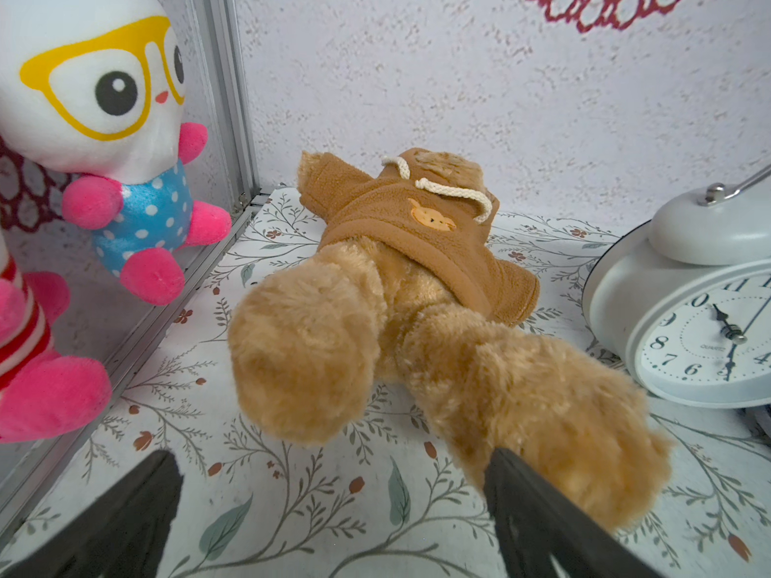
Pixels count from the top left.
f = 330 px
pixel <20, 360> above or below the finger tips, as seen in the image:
Above.
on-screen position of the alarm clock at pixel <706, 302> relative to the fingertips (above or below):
Above.
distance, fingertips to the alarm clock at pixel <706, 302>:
8.1 in.
